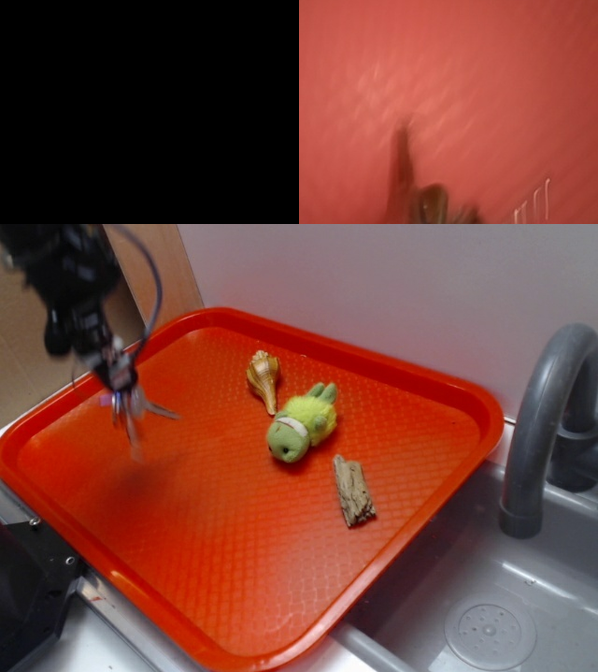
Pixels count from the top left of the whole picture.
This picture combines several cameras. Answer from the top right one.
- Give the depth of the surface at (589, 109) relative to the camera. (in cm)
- Somewhere near 17.0 cm.
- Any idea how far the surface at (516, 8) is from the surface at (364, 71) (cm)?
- Roughly 7.3 cm in a straight line.
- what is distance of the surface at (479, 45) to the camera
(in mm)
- Depth: 166 mm.
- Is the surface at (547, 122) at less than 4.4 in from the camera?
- No
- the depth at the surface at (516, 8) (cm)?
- I'd say 17.2 cm.
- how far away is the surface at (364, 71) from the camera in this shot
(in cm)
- Estimated at 15.6 cm.
